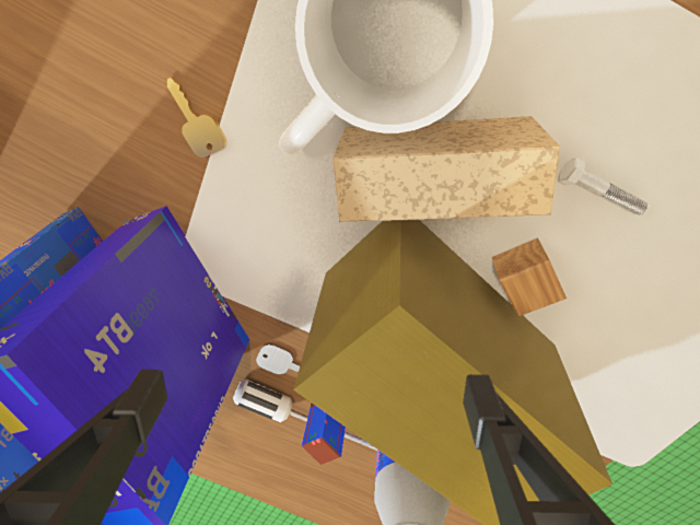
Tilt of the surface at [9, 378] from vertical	90°
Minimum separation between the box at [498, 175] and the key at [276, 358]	5.3 inches
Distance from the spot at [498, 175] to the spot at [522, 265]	3.0 inches
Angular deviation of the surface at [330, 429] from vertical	0°
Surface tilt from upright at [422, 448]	90°
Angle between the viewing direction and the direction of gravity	31°
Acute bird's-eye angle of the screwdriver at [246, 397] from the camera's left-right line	26°
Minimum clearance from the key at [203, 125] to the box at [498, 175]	2.7 inches
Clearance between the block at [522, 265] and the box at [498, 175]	1.6 inches
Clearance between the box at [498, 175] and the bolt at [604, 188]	0.6 inches
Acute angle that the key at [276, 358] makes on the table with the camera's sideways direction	26°
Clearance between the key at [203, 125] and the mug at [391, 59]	2.1 inches
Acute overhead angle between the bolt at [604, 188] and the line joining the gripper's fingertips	25°
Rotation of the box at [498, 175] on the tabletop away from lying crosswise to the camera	5°
